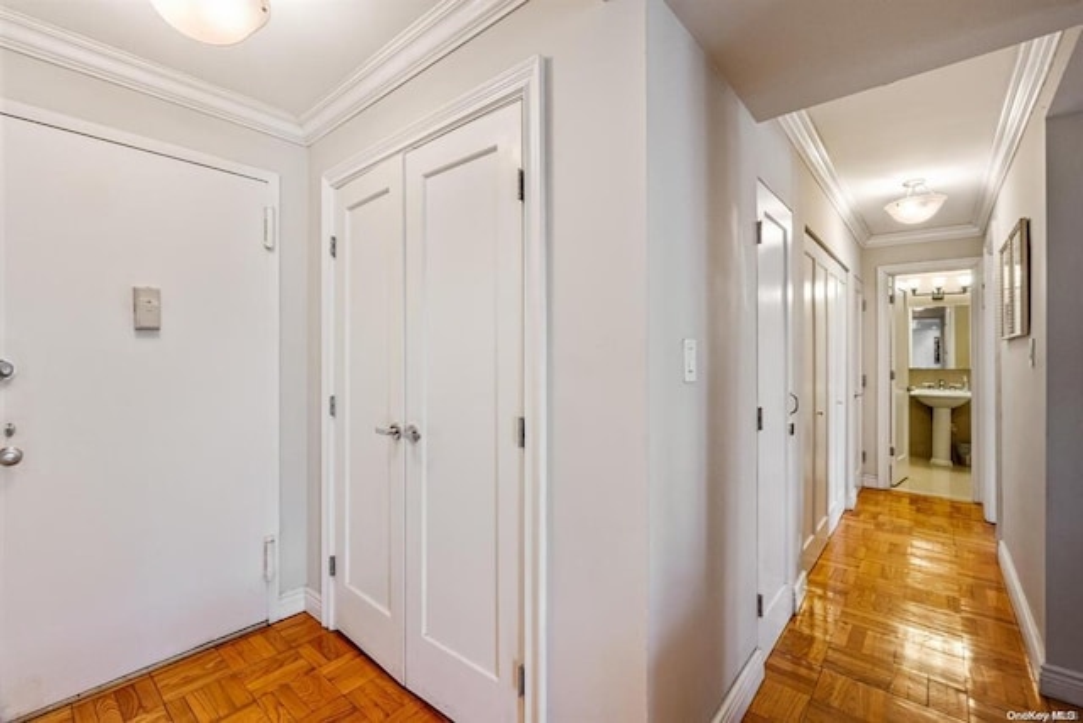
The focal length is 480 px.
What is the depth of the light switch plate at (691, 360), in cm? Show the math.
Endpoints: (690, 338), (690, 382)
Real size ≈ 12.2 cm
Size in the image = 382 - 338 = 44 px
Distance = focal length · real size / size in the image = 480 · 12.2 / 44 = 133.1 cm
